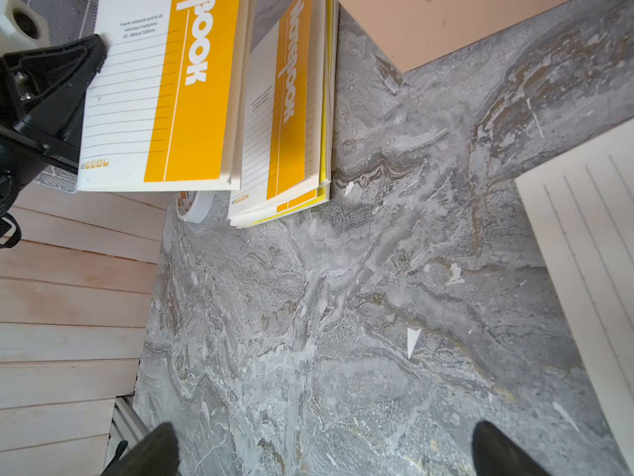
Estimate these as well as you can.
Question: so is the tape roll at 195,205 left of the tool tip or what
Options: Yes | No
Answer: Yes

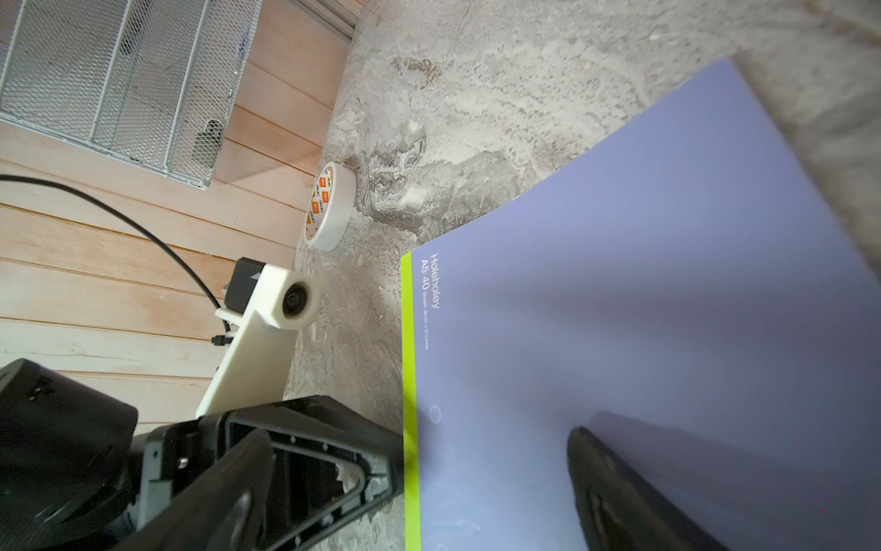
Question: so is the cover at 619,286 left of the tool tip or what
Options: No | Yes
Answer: No

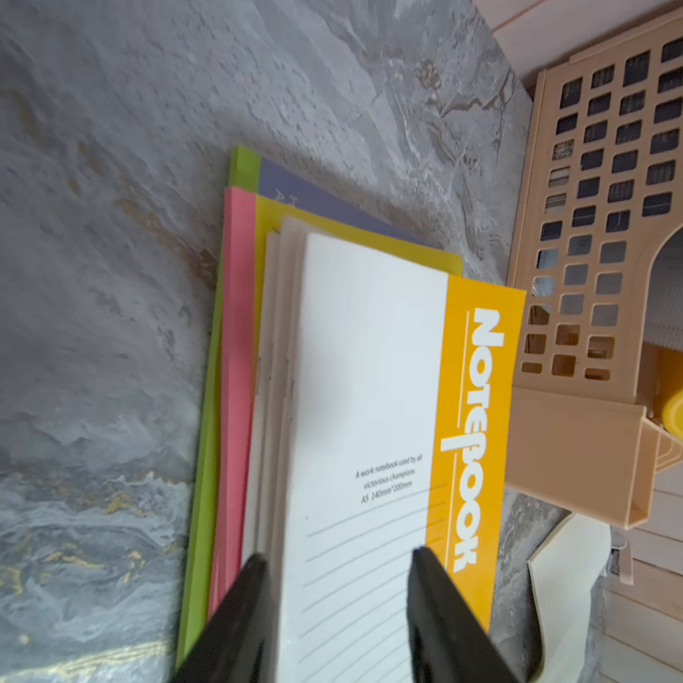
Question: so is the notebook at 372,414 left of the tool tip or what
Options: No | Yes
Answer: No

